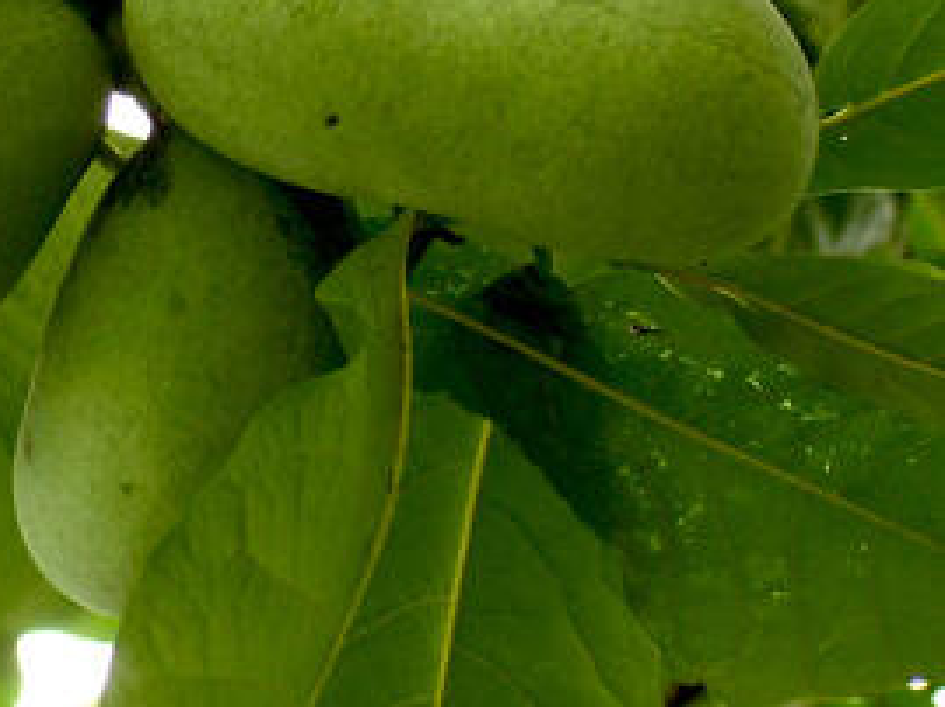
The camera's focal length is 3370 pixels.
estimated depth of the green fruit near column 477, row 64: 50.7 centimeters.
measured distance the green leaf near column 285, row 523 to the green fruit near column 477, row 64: 7.8 centimeters.
